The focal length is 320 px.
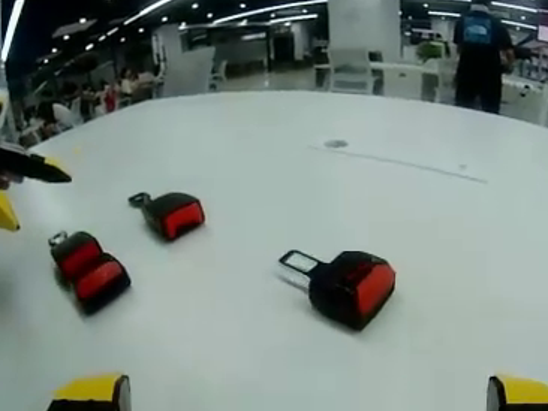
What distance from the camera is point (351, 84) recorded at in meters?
2.945

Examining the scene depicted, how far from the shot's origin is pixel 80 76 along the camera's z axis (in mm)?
5310

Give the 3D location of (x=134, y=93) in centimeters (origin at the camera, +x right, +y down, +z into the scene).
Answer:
(-240.1, -197.5, 484.2)

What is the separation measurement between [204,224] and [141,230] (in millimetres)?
80

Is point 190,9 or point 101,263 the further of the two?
point 190,9

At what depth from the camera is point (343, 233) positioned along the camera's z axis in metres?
0.290

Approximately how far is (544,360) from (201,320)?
9.55 inches

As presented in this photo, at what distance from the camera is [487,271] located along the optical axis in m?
0.216

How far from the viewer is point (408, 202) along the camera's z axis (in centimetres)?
33.1

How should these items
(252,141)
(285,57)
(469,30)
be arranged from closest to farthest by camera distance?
(252,141), (469,30), (285,57)

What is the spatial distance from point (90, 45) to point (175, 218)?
7163 mm

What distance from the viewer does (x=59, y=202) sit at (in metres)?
0.498

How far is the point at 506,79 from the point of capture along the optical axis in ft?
7.384

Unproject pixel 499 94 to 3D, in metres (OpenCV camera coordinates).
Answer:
(1.849, -1.008, 2.059)

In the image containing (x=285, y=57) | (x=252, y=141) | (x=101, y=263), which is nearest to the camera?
(x=101, y=263)

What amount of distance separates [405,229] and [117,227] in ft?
1.085

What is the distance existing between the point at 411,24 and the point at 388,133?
5564 millimetres

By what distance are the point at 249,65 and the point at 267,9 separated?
1265 millimetres

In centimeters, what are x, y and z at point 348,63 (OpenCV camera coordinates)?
(71.7, -146.2, 293.1)

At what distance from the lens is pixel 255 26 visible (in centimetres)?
562.2

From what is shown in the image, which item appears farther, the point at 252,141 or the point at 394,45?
the point at 394,45

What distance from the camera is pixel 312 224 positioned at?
0.311 m

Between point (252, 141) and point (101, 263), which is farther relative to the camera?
point (252, 141)
